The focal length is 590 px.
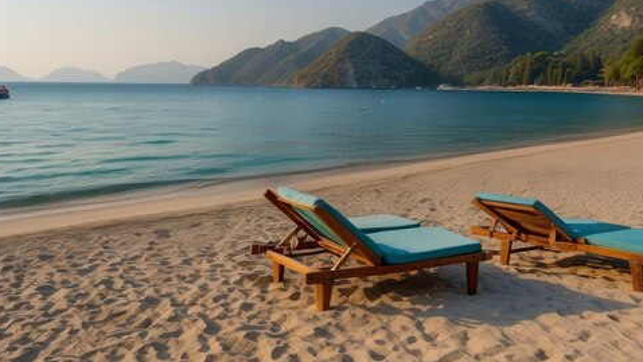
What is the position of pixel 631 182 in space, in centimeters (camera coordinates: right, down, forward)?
(709, 3, 1373)

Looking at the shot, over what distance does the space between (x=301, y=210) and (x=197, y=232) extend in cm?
361

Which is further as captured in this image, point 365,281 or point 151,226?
point 151,226

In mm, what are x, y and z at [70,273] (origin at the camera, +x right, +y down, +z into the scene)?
(-2848, 1054, 6562)

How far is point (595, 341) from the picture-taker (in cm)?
465

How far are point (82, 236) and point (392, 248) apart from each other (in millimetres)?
5077

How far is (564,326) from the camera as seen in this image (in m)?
4.98

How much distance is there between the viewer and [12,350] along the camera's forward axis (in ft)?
14.6

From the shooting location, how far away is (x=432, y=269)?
6672 mm

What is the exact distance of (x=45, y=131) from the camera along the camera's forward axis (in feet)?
120

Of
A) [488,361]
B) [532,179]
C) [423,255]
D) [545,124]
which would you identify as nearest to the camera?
[488,361]

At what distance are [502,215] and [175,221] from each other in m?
5.27

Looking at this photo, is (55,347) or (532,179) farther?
(532,179)

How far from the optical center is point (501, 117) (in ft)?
175

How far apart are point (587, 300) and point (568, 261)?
1526 mm

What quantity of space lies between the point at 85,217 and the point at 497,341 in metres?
8.82

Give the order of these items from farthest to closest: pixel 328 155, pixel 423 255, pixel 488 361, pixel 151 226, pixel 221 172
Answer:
pixel 328 155
pixel 221 172
pixel 151 226
pixel 423 255
pixel 488 361

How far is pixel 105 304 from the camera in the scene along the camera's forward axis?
5.47 m

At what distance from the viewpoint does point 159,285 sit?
606 cm

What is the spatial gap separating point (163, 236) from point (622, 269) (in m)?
5.96

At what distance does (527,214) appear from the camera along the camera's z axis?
6.57m

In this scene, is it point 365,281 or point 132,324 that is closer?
point 132,324

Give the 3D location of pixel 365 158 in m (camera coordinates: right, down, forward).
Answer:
(1.71, -0.90, 23.19)
